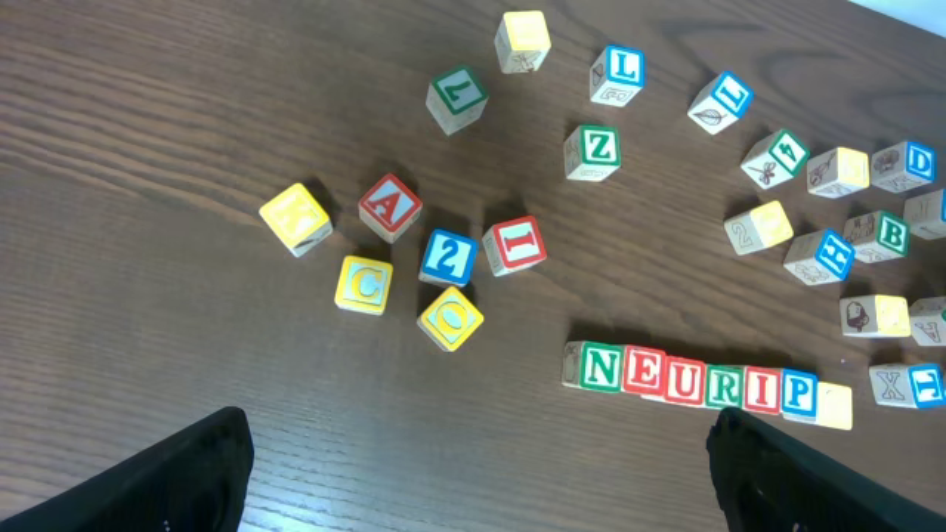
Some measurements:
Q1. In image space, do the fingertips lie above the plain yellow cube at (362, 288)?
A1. no

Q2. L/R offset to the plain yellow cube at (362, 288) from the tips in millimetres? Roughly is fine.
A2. 67 millimeters to the left

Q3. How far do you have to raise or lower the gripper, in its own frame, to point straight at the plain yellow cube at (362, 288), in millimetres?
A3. 66 millimeters down

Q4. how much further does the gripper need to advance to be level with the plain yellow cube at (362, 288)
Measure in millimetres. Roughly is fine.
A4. 181 millimeters

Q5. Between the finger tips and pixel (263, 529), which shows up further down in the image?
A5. pixel (263, 529)

